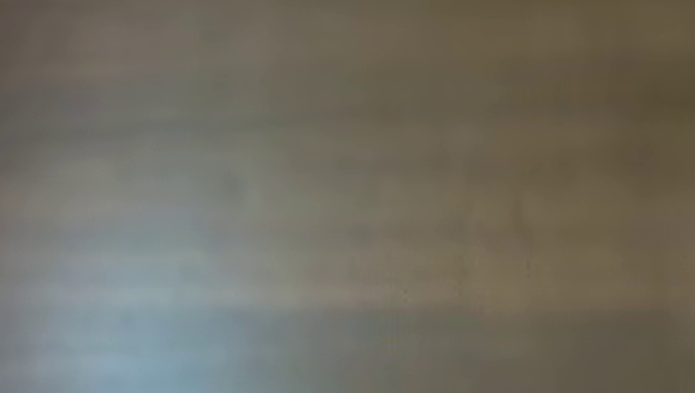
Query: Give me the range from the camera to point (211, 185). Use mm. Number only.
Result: 534
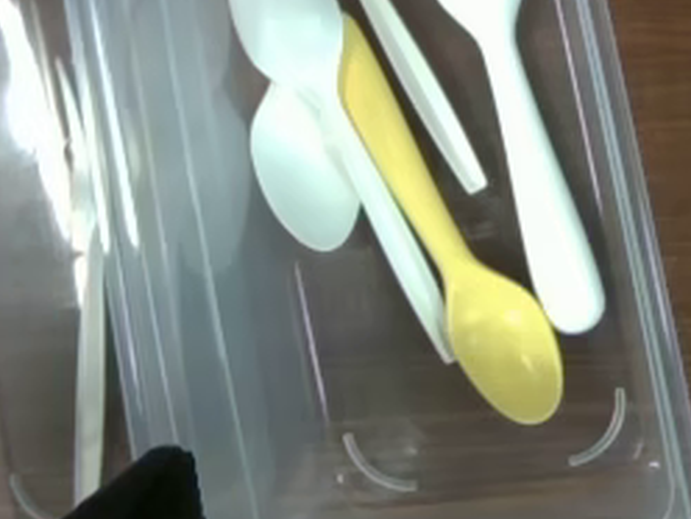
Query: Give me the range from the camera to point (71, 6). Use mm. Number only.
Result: 357
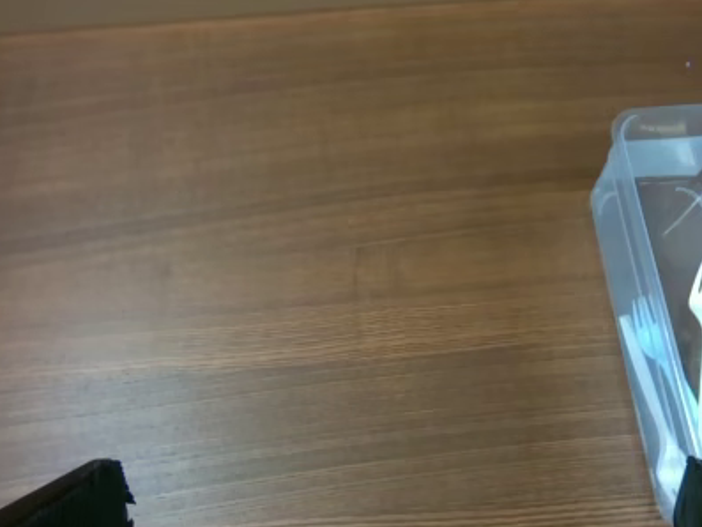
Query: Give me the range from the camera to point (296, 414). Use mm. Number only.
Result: 457
